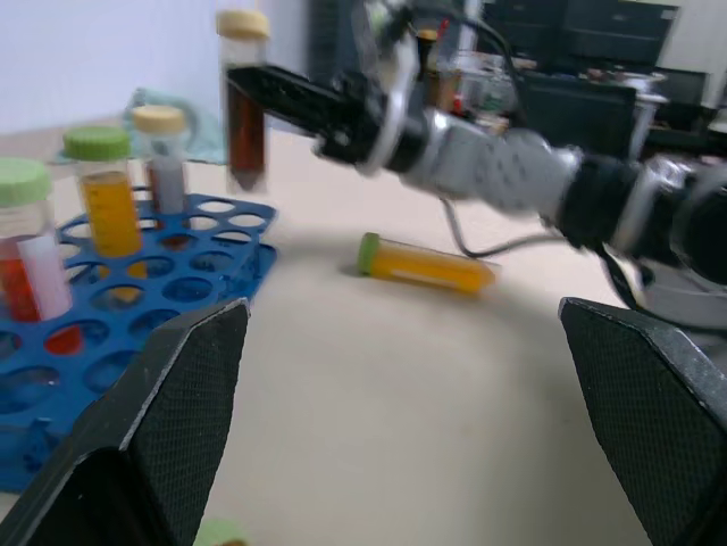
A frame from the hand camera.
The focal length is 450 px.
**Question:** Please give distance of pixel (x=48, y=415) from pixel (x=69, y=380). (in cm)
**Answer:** 1.9 centimeters.

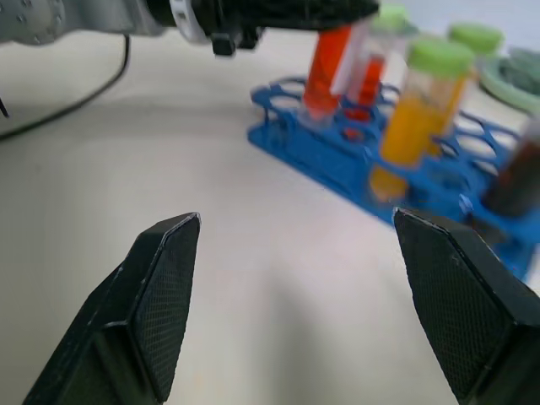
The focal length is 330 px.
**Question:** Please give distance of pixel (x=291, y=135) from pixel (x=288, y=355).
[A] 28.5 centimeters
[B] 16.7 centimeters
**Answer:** [B]

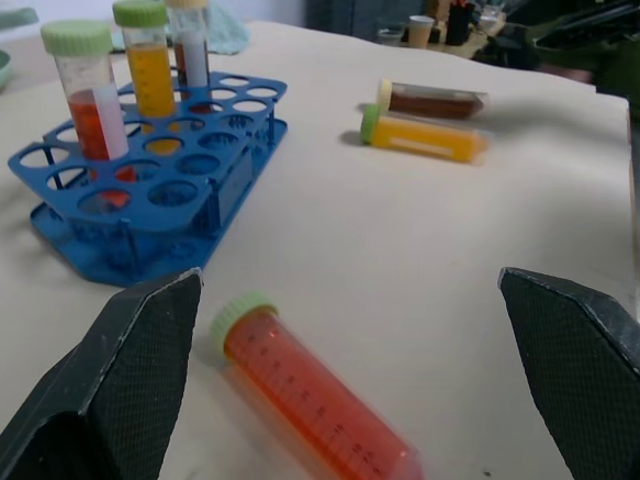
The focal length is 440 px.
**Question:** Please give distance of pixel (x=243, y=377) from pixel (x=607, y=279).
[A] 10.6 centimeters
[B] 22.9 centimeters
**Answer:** [B]

